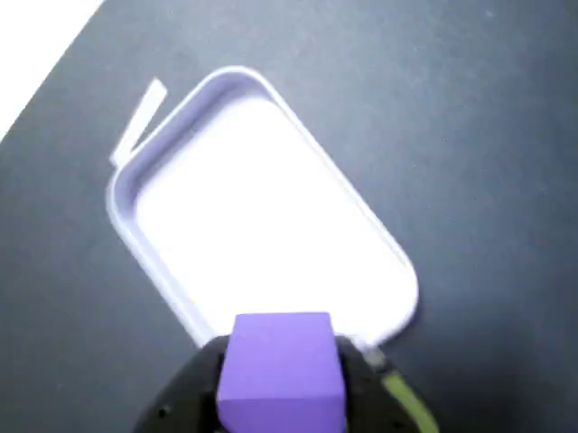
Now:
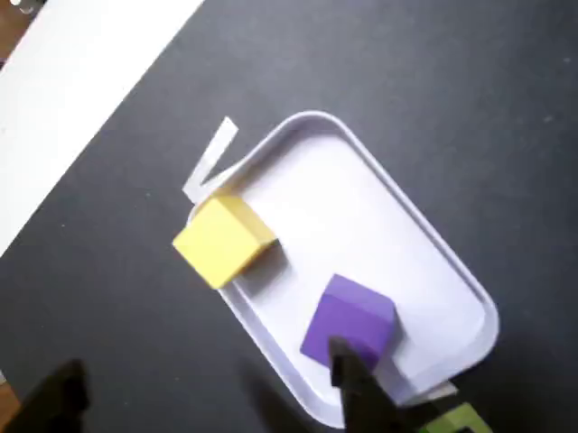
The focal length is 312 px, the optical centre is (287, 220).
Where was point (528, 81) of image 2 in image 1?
out of view
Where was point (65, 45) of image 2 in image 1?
out of view
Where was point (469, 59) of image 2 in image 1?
out of view
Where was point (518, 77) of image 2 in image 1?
out of view
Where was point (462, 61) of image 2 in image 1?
out of view
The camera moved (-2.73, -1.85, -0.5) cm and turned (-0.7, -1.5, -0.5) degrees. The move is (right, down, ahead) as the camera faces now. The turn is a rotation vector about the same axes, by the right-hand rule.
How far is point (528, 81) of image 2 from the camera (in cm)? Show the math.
Match in image 1: out of view, so can't triangulate
Estimated depth ≈ 11.8 cm
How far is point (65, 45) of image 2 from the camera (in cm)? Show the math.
Match in image 1: out of view, so can't triangulate
Estimated depth ≈ 17.0 cm
